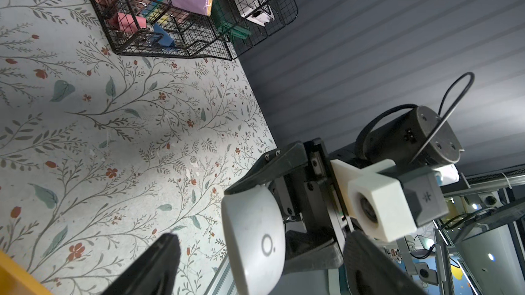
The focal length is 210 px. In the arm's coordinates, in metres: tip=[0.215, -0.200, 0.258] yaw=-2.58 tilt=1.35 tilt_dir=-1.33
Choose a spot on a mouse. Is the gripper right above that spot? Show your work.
Mouse: pixel (253, 243)
Spot straight below the gripper: (54, 282)
Offset right in the picture: about 0.017 m
Offset up in the picture: about 0.005 m
Picture right, in the arm's axes = (cos(yaw), sin(yaw)) = (cos(-2.58), sin(-2.58)) = (-0.846, -0.533)
Picture up, in the arm's axes = (-sin(yaw), cos(yaw)) = (0.533, -0.846)
Move = offset right * picture right + offset up * picture up = 0.017 * (-0.846, -0.533) + 0.005 * (0.533, -0.846) = (-0.012, -0.013) m
New position = tip + move = (0.215, -0.200) + (-0.012, -0.013) = (0.203, -0.213) m
Length of the move = sqrt((-0.012)^2 + (-0.013)^2) = 0.018 m
Lined up (within 0.02 m)? 0.018 < 0.02, so yes
